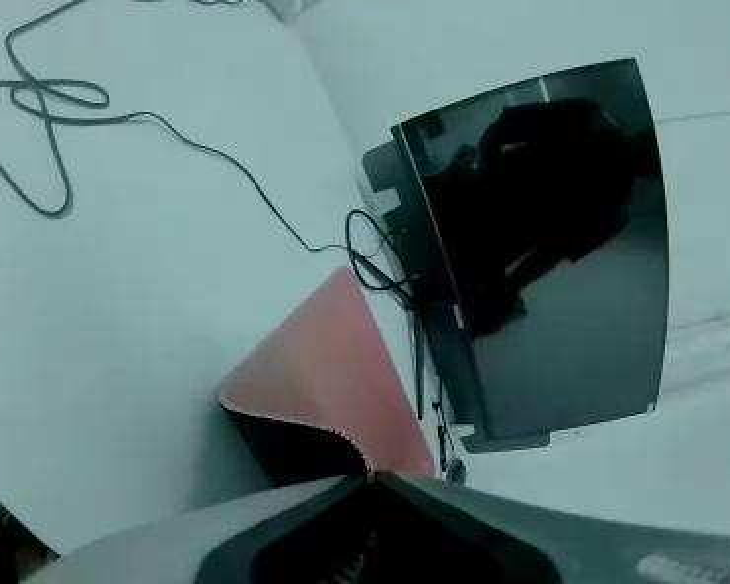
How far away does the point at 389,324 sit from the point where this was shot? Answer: 497 mm
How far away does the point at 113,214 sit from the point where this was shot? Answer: 149 mm
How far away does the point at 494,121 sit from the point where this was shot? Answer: 368 mm
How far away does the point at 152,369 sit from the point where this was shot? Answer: 149 mm
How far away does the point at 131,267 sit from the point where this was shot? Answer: 154 mm
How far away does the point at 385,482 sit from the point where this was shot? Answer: 89 mm
